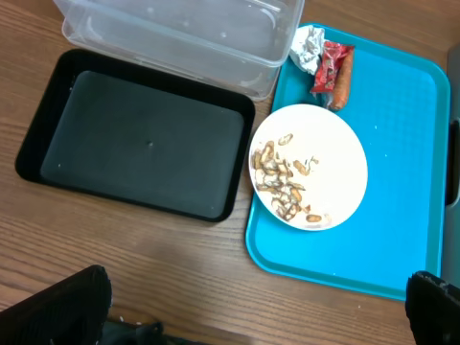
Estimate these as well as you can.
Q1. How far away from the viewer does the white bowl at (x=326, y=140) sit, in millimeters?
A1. 476 mm

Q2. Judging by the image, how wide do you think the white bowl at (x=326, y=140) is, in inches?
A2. 7.3 in

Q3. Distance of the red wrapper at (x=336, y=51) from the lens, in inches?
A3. 20.1 in

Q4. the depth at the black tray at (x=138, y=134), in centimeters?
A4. 44.1 cm

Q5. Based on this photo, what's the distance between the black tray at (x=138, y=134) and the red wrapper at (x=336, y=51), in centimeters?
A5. 34.0 cm

